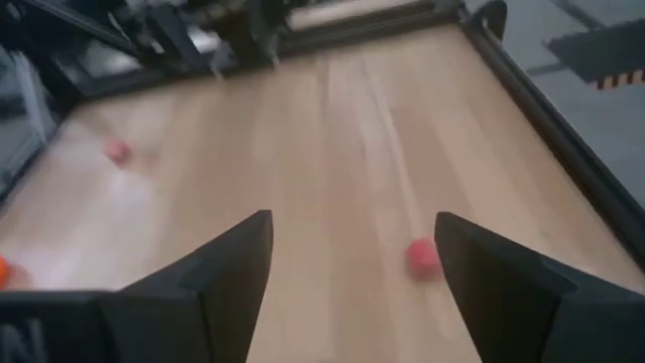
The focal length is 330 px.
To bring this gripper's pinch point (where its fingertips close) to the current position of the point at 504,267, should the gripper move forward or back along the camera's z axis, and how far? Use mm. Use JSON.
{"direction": "back", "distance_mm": 36}

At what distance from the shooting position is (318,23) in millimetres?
637

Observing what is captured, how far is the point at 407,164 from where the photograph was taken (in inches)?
14.89

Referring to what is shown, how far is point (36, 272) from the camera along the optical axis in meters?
0.381

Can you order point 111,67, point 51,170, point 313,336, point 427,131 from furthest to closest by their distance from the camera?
1. point 111,67
2. point 51,170
3. point 427,131
4. point 313,336

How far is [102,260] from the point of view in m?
0.373

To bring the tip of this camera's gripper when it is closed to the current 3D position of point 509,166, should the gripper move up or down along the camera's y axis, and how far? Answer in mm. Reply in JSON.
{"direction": "up", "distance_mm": 31}

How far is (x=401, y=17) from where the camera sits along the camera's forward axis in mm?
585

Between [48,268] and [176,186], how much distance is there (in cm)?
16.9

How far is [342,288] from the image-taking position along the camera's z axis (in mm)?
296

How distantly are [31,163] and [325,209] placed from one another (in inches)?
20.54

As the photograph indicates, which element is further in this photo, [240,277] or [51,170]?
[51,170]

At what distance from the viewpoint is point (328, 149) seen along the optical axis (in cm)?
42.1

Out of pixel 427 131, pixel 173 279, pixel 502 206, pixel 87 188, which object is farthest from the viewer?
pixel 87 188

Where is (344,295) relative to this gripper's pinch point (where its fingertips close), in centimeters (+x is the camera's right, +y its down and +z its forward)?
(1.0, 8.6, 18.2)

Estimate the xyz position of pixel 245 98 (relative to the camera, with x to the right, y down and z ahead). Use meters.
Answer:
(-0.127, -0.134, 0.546)

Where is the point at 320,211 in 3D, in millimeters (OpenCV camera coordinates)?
(-1, 36, 360)

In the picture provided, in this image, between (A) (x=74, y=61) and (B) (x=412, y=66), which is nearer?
(B) (x=412, y=66)

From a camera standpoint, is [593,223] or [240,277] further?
[593,223]

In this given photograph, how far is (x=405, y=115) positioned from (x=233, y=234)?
389 millimetres

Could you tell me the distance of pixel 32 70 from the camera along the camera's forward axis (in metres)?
0.566

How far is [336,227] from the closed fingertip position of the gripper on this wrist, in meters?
0.235

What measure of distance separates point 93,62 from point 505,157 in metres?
0.775

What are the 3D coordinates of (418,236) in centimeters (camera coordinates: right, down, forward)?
(9.4, 5.6, 31.6)

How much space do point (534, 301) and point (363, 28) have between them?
59.9 centimetres

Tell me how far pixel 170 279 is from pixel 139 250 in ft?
1.194

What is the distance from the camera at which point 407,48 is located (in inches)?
21.57
